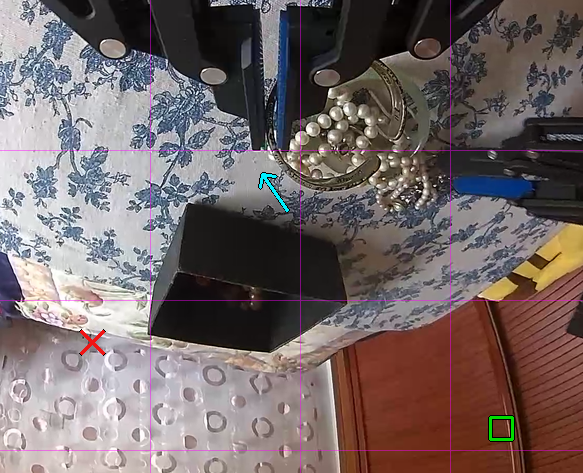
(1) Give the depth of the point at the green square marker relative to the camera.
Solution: It's 647 mm away.
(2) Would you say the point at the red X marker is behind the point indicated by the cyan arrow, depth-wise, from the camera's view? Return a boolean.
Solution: true
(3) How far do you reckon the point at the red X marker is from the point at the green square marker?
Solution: Approximately 2132 mm.
